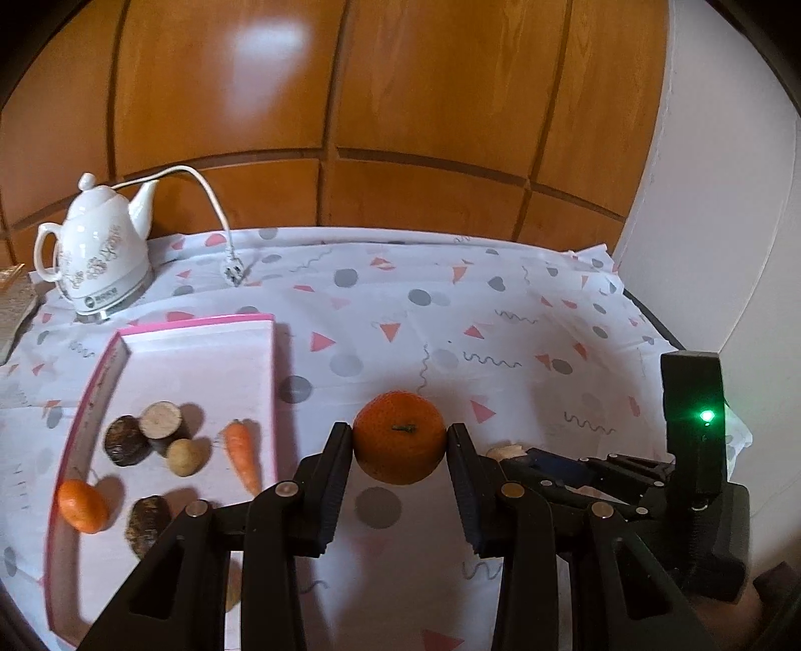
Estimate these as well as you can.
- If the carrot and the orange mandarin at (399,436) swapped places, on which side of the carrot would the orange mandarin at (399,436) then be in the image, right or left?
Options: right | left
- left
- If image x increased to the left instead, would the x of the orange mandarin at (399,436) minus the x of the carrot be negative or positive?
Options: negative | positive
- negative
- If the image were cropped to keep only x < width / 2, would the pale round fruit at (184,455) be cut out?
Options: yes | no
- no
